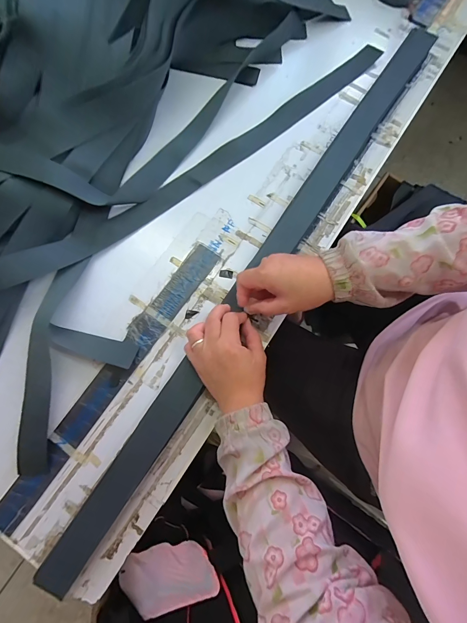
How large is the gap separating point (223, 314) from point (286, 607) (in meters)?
0.282

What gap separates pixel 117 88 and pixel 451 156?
1639 millimetres

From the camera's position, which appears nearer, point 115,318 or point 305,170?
point 115,318

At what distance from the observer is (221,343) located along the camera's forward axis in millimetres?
352

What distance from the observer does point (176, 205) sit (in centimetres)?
47.7

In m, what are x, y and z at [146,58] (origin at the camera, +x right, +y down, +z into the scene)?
(-0.126, -0.365, 0.436)

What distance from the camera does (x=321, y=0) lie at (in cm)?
57.3

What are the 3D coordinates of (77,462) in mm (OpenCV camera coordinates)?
(-202, 195, 390)

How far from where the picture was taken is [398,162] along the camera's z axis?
150.0 centimetres

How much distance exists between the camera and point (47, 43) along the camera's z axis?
0.395m

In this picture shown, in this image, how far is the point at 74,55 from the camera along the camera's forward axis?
1.345ft

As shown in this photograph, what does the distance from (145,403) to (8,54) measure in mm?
482

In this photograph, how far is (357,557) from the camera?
0.299m

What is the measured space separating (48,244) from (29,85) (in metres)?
0.207

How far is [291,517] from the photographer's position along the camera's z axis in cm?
29.0

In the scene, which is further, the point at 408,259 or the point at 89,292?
the point at 89,292

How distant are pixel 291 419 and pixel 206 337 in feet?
0.648

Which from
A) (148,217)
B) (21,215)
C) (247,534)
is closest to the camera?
(247,534)

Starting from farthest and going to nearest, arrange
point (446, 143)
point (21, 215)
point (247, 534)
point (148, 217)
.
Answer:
point (446, 143)
point (148, 217)
point (21, 215)
point (247, 534)

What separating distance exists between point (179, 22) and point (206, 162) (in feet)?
0.715

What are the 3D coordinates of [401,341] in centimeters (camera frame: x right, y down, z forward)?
(21.9, 3.9, 39.3)

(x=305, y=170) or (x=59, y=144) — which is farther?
(x=305, y=170)

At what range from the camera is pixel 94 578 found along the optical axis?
1.192 feet
